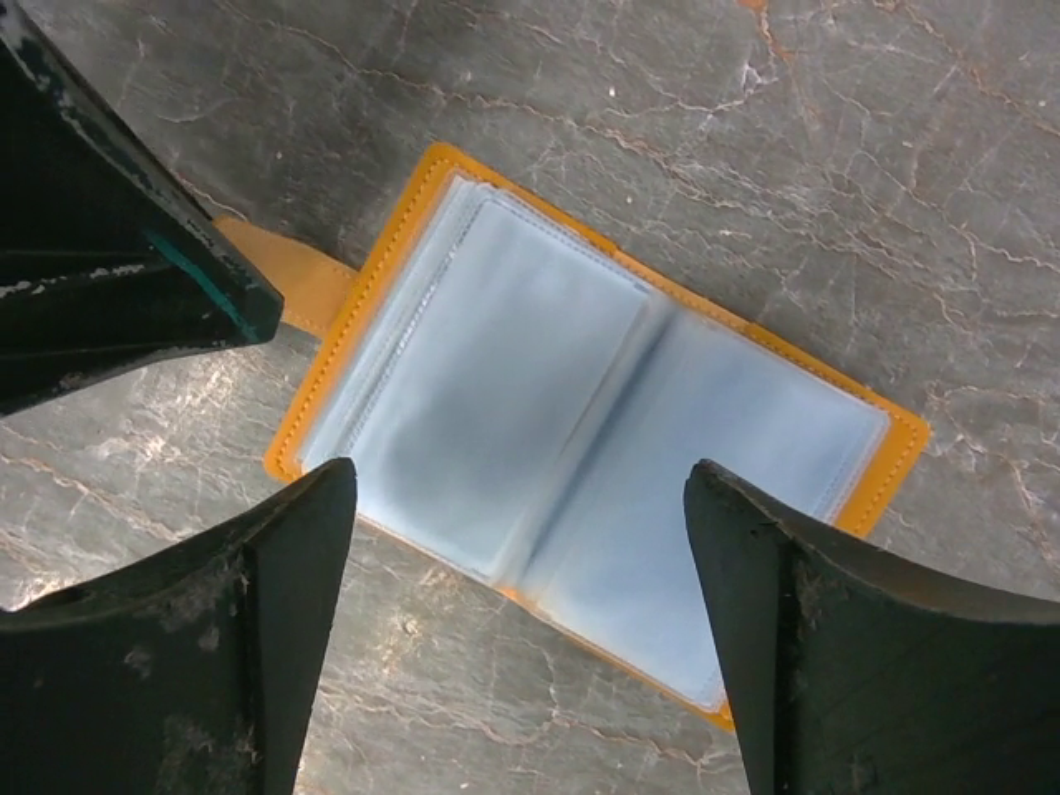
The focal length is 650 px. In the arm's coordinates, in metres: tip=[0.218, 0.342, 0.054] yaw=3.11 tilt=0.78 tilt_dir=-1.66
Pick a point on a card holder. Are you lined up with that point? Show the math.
Card holder: at (524, 390)
Where the gripper would land if lowered vertically: (511, 452)
Gap right in the picture: about 0.002 m
Gap up in the picture: about 0.017 m
Picture right, in the arm's axes = (cos(yaw), sin(yaw)) = (cos(3.11), sin(3.11)) = (-1.000, 0.032)
Picture up, in the arm's axes = (-sin(yaw), cos(yaw)) = (-0.032, -1.000)
Move = gap right * picture right + gap up * picture up = 0.002 * (-1.000, 0.032) + 0.017 * (-0.032, -1.000) = (-0.003, -0.017) m
Target = tip + move = (0.218, 0.342) + (-0.003, -0.017) = (0.215, 0.325) m
Distance to move = sqrt((-0.003)^2 + (-0.017)^2) = 0.017 m
Lined up (within 0.02 m)? 0.017 < 0.02, so yes
